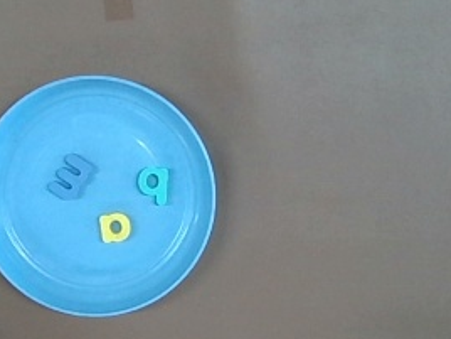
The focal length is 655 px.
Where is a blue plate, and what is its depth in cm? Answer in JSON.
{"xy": [83, 284], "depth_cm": 55.6}
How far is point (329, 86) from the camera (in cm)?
54.5
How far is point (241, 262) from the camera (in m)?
0.56
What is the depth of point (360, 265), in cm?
56.3
